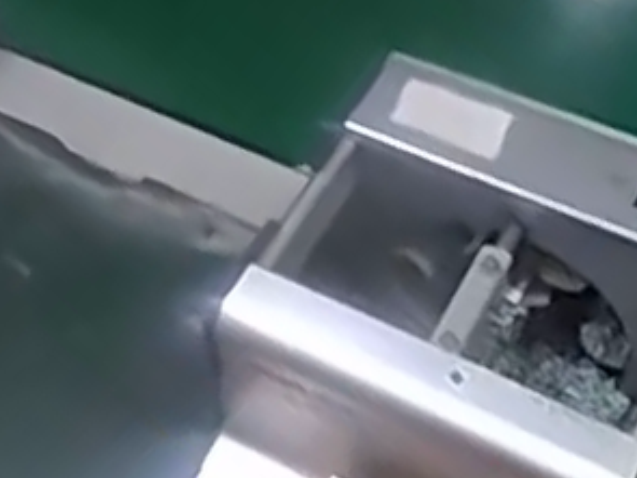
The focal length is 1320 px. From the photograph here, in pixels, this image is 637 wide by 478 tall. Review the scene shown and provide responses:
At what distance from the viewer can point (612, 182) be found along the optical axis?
418 millimetres

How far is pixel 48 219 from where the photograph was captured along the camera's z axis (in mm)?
581

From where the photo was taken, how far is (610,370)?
45.9 centimetres

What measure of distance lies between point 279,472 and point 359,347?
6.6 centimetres

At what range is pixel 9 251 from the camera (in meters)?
0.58

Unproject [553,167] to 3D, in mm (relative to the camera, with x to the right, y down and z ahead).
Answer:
(72, -22, 421)

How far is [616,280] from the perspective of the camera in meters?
0.42

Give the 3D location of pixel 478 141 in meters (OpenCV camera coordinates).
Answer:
(0.050, -0.031, 0.427)

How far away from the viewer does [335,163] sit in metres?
0.43

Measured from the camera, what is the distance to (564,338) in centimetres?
47.1

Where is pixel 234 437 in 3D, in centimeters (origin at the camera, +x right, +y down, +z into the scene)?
(-2.8, 6.5, 43.7)

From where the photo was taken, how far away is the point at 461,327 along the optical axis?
40.4 cm

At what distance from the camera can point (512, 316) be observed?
1.495 feet
